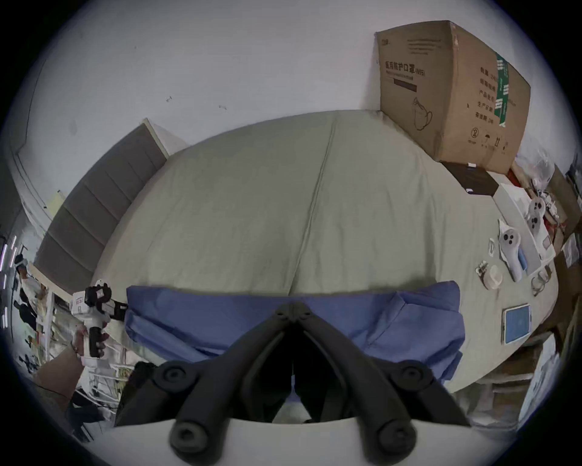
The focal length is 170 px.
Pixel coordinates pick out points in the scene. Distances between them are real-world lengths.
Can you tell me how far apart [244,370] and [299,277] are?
240 mm

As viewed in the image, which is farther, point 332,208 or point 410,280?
point 332,208

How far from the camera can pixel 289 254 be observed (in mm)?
316

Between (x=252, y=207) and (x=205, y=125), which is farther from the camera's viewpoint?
(x=205, y=125)

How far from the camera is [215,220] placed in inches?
16.44

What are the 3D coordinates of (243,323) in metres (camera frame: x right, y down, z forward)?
(-0.076, 0.146, 0.247)

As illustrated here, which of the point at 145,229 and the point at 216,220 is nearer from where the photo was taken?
the point at 216,220

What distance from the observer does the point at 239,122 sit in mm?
892

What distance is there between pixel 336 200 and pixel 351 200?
34 mm

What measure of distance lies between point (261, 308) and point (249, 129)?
0.926 m

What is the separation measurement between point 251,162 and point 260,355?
597 millimetres

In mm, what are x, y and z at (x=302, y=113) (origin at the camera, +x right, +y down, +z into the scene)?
(65, -697, 846)

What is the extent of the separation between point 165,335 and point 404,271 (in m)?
0.464

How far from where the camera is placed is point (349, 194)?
37.8 cm

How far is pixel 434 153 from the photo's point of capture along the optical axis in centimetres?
40.8

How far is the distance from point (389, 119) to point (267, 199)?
76.2 centimetres

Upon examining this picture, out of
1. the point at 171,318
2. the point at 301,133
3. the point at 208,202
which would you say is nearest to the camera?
the point at 171,318

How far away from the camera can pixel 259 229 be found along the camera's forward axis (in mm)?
368

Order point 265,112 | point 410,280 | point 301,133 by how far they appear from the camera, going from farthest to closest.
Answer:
point 265,112 > point 301,133 > point 410,280

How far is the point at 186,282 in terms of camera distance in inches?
12.67

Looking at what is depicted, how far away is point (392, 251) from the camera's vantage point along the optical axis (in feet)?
0.905

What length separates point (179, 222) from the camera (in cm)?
45.3

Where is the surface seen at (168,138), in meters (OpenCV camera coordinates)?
(-0.899, -0.697, 0.926)
